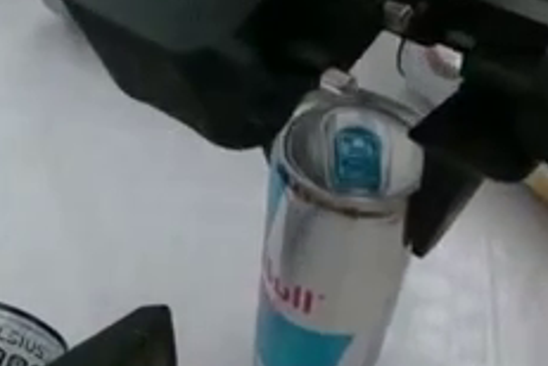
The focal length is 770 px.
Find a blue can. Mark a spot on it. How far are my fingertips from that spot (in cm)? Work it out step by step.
Where the fingertips would meet: at (391, 346), depth ≈ 10.9 cm
Blue can: at (328, 274), depth ≈ 25.0 cm
Forward = object depth - fingertip depth = 25.0 - 10.9 = 14.1 cm
Right of the fingertips ≈ -0.7 cm
Down from the fingertips ≈ 0.1 cm
Distance = √(forward² + right² + down²) = √(14.1² + (-0.7)² + 0.1²) = 14.1 cm
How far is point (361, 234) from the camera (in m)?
0.236
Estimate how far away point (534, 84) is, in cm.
16.2
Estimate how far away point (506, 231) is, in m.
0.396
